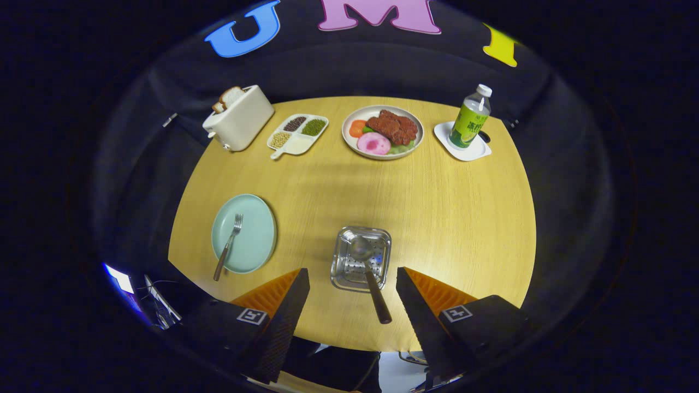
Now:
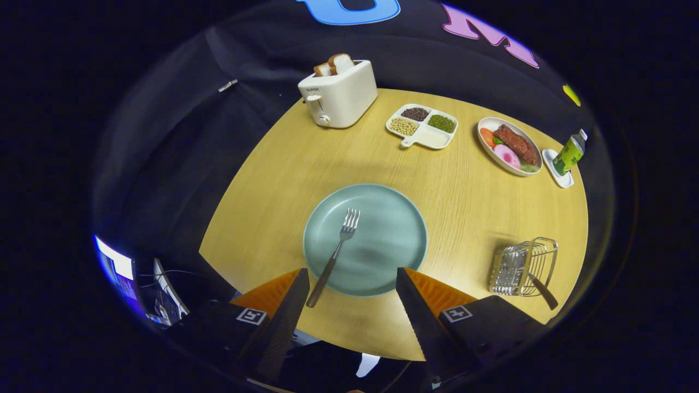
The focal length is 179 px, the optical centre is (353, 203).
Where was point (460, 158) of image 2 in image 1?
[321, 156]
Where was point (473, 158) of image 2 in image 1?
[335, 154]
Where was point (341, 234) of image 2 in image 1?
[233, 232]
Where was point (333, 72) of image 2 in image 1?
[224, 107]
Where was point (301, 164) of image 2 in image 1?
[215, 184]
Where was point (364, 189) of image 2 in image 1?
[242, 199]
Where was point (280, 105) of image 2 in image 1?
hidden
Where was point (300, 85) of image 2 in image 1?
[203, 125]
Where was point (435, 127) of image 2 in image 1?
[303, 134]
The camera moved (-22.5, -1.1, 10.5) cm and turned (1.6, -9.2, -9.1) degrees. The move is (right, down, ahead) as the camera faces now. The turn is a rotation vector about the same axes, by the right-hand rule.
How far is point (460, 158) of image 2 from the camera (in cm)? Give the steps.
Match in image 1: (321, 156)
Lens distortion: too large to triangulate
Depth by eye ≈ 33.5 cm
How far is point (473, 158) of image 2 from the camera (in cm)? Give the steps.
Match in image 1: (335, 154)
Lens distortion: too large to triangulate
Depth by eye ≈ 32.8 cm
